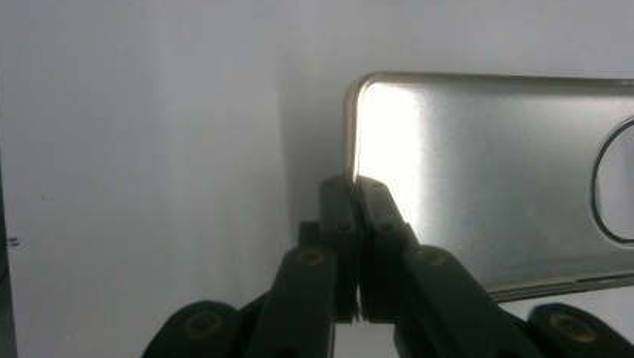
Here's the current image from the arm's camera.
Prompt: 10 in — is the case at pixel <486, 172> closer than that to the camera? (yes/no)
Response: Yes

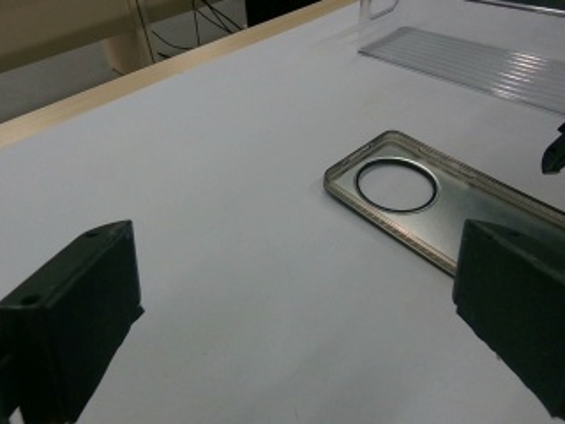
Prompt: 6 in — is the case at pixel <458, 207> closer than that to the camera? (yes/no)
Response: No

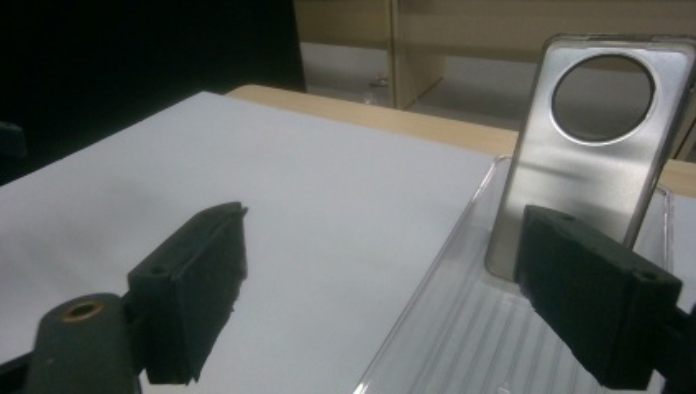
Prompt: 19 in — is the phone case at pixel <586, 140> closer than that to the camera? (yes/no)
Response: Yes

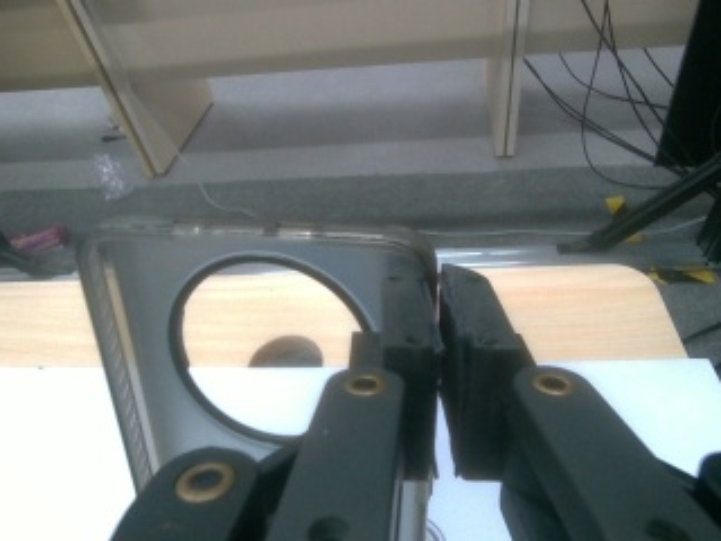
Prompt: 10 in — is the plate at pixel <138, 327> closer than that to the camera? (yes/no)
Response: Yes

